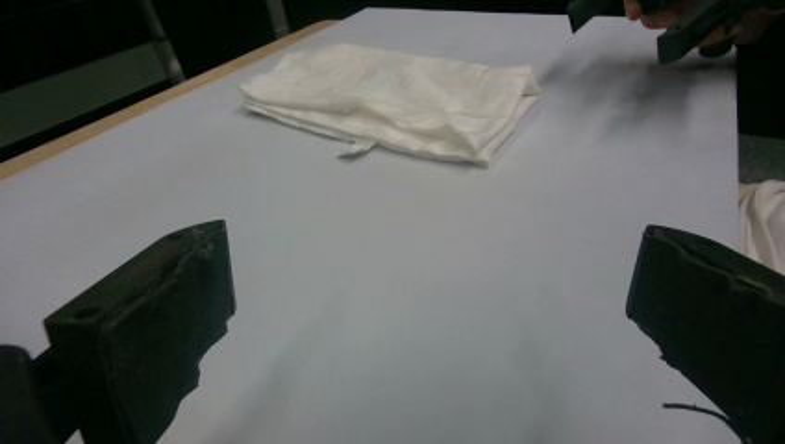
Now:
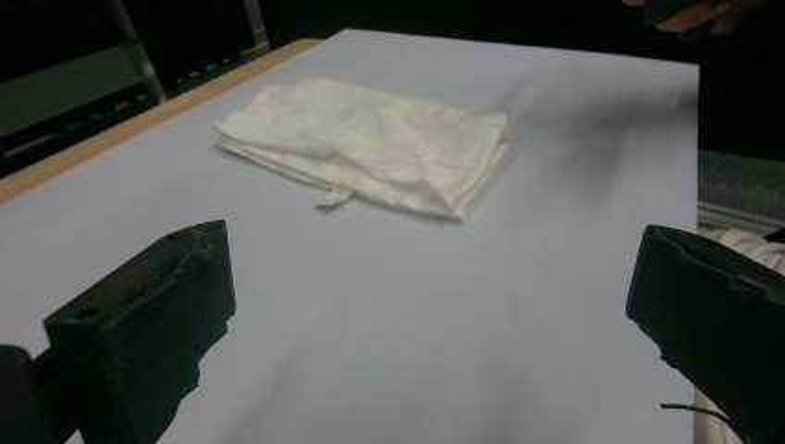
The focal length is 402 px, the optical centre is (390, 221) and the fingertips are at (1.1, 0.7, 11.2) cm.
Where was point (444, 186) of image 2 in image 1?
[469, 131]
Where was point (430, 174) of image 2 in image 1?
[454, 122]
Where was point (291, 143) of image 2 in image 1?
[315, 100]
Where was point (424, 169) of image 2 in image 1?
[448, 118]
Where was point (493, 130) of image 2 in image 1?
[518, 80]
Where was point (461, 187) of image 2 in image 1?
[487, 132]
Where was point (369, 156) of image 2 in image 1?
[392, 109]
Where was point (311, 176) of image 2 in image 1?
[335, 130]
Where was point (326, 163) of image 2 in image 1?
[350, 117]
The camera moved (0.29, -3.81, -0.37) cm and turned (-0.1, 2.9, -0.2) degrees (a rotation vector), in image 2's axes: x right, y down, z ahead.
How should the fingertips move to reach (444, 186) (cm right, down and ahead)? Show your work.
Match in image 1: (469, 131)
Lens distortion: small
With the camera's turn undone = (469, 131) rotated by (0.1, -2.9, 0.2) degrees = (448, 131)
Parallax in y = 131 - 186 = -55 px
Pixels from centre = 131 - 221 = -90 px
Depth = (focal length * move down - pixels from centre * move ahead) / parallax = (402 * (-3.81) - (-90) * (-0.37)) / (-55) = (-1531.62 - 33.3) / (-55) = -1564.92 / (-55) = 28.5 cm
Right of the camera = (x - centre x) * depth / focal length = (444 - 390) * 28.5 / 402 = 3.8 cm
Down from the camera = (y - centre y) * depth / focal length = (186 - 221) * 28.5 / 402 = -2.5 cm
Offset = (right, down, depth) - fingertips = (3.8, -2.5, 28.5) - (1.1, 0.7, 11.2) = (2.7, -3.2, 17.3) cm
Would closing now pinch that exact spot? no
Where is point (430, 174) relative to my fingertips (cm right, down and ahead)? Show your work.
Match in image 1: (454, 122)
Lens distortion: small
With the camera's turn undone = (454, 122) rotated by (0.1, -2.9, 0.2) degrees = (434, 122)
Parallax in y = 122 - 174 = -52 px
Pixels from centre = 122 - 221 = -99 px
Depth = (focal length * move down - pixels from centre * move ahead) / parallax = (402 * (-3.81) - (-99) * (-0.37)) / (-52) = (-1531.62 - 36.63) / (-52) = -1568.25 / (-52) = 30.2 cm
Right of the camera = (x - centre x) * depth / focal length = (430 - 390) * 30.2 / 402 = 3.0 cm
Down from the camera = (y - centre y) * depth / focal length = (174 - 221) * 30.2 / 402 = -3.5 cm
Offset = (right, down, depth) - fingertips = (3.0, -3.5, 30.2) - (1.1, 0.7, 11.2) = (1.9, -4.2, 19.0) cm
Would closing now pinch that exact spot? no
